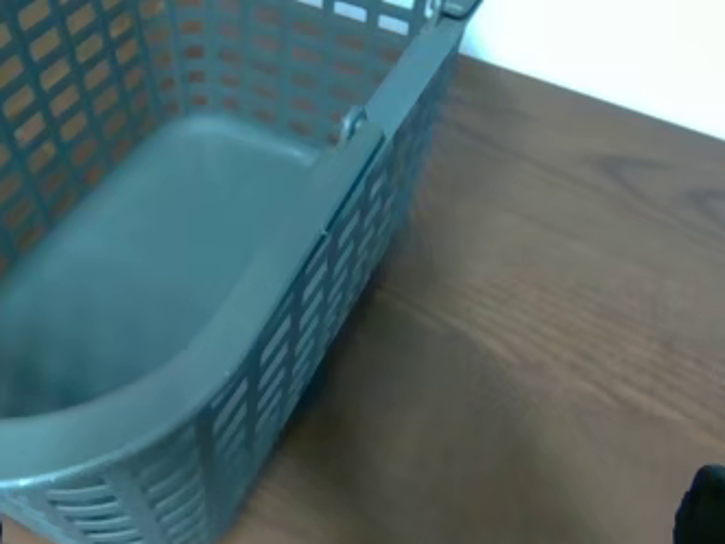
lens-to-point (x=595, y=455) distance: 48.9cm
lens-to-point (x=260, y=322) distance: 20.2cm
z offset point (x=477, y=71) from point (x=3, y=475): 58.5cm
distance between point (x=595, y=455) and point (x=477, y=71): 43.1cm
